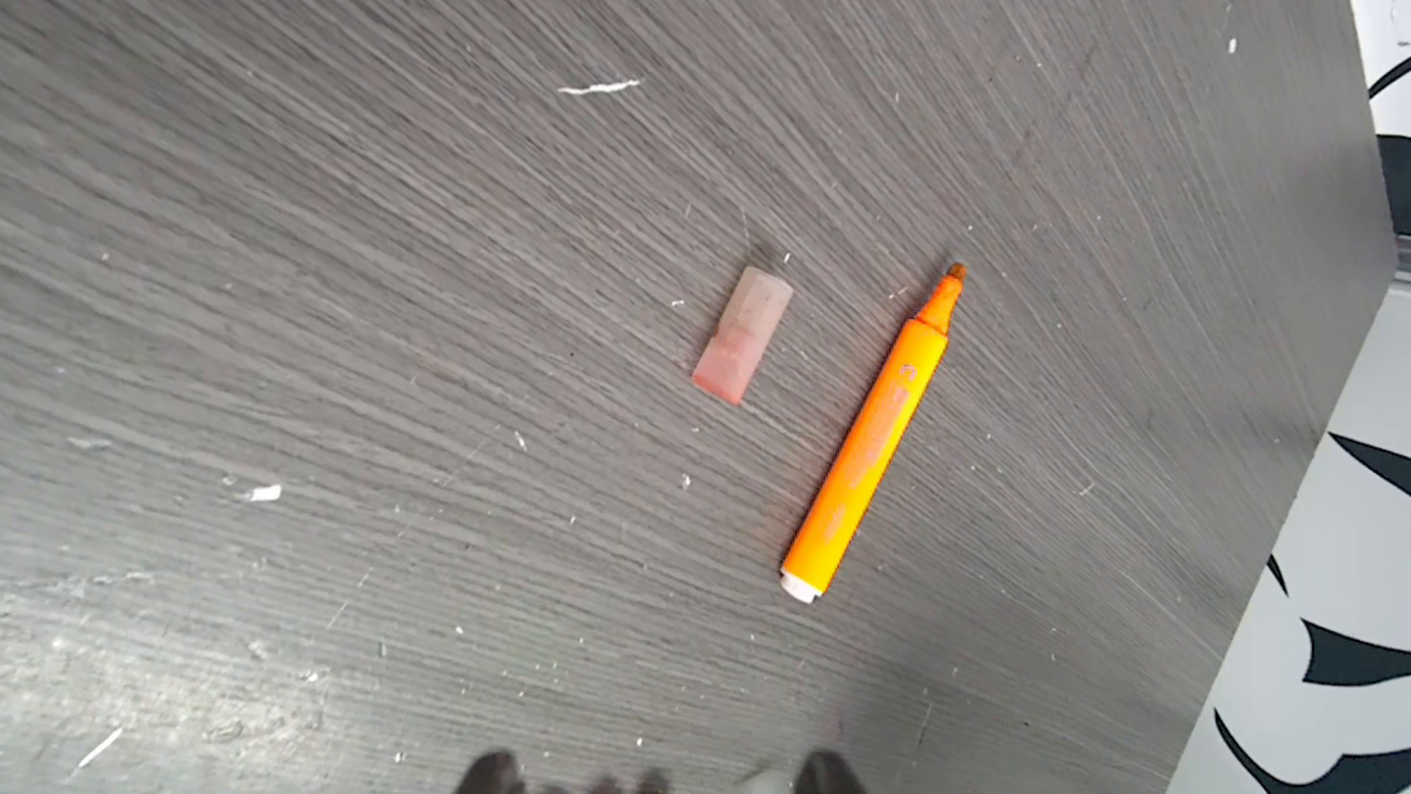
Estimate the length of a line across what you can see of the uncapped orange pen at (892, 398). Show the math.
Actual size ≈ 12.4 cm
Opposite edges: (794, 596), (959, 264)
Apparent size = √((959 − 794)² + (596 − 264)²) = 371 px
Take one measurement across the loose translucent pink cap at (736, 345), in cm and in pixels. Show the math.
Actual size ≈ 3.7 cm
Opposite edges: (713, 394), (773, 273)
Apparent size = √((773 − 713)² + (394 − 273)²) = 135 px
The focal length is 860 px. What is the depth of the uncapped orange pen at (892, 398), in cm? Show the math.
Distance from the camera = focal length × actual size / apparent size = 860 × 12.4 / 371 = 28.7 cm
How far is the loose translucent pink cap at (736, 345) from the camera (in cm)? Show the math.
Distance from the camera = focal length × actual size / apparent size = 860 × 3.7 / 135 = 23.6 cm
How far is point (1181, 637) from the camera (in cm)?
57.0
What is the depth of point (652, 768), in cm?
28.4
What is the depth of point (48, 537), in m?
0.17
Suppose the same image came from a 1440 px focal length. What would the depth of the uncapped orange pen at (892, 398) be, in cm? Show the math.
Distance from the camera = focal length × actual size / apparent size = 1440 × 12.4 / 371 = 48.1 cm
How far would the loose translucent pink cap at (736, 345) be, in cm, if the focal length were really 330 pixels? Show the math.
Distance from the camera = focal length × actual size / apparent size = 330 × 3.7 / 135 = 9.0 cm
